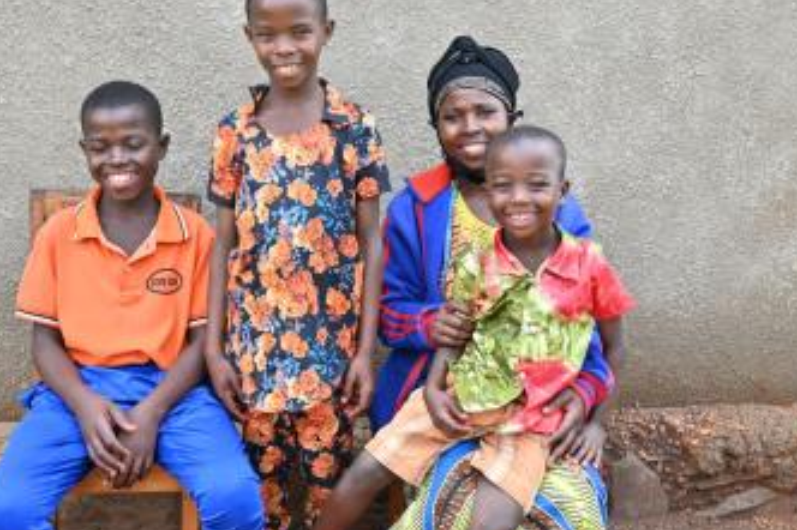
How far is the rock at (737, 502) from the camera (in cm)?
351.2
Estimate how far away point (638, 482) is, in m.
3.439
